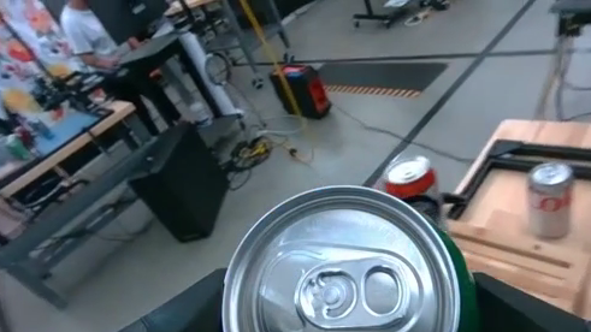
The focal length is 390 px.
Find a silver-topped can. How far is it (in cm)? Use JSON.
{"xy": [350, 312], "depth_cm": 8.5}
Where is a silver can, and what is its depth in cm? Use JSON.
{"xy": [550, 176], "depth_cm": 61.3}
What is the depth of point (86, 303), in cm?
252.4
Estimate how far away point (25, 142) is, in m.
2.41
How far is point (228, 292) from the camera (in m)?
0.09
